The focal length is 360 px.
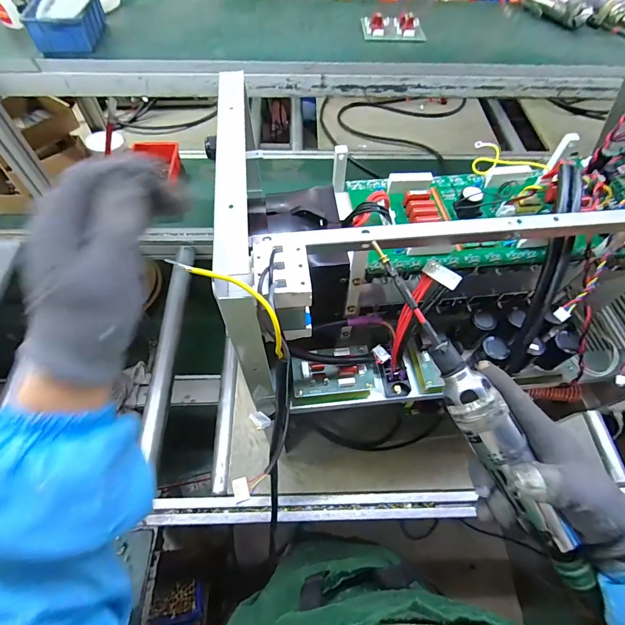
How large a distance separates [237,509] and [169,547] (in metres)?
0.131

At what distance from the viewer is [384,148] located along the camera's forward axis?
115.7cm

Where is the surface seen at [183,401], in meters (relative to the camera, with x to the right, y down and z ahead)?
(-0.335, 0.233, 0.942)

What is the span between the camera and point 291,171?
3.614 ft

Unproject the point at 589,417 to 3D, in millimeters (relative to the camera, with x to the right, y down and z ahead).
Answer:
(549, 207, 721)

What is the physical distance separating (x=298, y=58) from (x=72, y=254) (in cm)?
60.9

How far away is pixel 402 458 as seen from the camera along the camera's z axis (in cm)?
70.9

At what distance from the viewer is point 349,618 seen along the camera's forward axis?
25.1cm

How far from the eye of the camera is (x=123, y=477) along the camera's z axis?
9.29 inches

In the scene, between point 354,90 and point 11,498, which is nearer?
point 11,498

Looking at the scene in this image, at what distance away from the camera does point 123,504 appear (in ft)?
0.760

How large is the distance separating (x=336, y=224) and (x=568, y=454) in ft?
0.960

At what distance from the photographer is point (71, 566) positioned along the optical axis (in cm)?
20.8

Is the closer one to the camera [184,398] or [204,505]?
[204,505]

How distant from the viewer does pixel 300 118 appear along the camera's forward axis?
122.7 cm

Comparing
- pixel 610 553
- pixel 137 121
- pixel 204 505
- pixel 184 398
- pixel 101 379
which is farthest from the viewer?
pixel 137 121

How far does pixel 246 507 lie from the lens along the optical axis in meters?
0.638

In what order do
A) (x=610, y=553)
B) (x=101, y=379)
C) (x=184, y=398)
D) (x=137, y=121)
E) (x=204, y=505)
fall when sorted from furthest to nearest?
(x=137, y=121)
(x=184, y=398)
(x=204, y=505)
(x=610, y=553)
(x=101, y=379)

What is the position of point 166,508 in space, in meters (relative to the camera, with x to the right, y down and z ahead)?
(-0.252, 0.338, 0.624)

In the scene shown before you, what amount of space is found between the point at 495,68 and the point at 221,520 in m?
0.920

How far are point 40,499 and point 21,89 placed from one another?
80.8 cm

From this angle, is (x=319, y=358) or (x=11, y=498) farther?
(x=319, y=358)

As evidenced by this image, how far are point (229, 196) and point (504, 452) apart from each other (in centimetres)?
29.7
